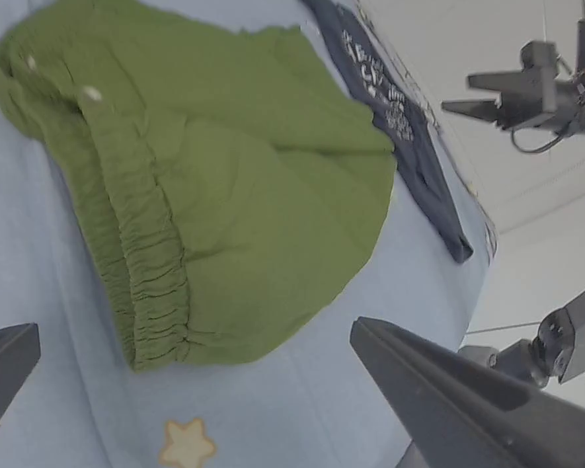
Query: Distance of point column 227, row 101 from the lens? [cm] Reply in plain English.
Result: Around 24.9 cm.
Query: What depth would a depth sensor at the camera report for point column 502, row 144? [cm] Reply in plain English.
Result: I'd say 87.5 cm.
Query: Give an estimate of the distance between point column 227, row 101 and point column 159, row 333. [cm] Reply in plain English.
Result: Roughly 17.7 cm.
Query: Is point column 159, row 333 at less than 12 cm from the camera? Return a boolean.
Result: False
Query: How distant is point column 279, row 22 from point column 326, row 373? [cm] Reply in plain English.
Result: roughly 49.1 cm
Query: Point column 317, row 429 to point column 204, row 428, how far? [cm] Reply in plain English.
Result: approx 10.4 cm
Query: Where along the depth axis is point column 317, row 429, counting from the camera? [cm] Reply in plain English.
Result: Roughly 26.1 cm.
